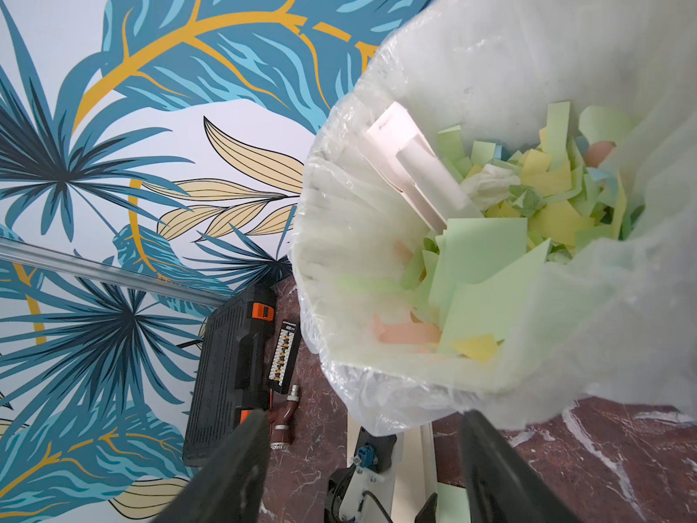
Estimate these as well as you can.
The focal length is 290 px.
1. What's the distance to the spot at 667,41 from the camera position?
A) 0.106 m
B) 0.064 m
A
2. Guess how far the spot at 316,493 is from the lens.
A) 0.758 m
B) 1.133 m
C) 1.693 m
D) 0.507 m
D
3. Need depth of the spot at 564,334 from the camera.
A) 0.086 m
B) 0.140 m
A
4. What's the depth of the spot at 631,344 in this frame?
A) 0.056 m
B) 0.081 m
B
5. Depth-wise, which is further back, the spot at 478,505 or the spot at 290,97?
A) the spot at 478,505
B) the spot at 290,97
B
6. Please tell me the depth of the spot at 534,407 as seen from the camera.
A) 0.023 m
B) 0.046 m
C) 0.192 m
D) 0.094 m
D
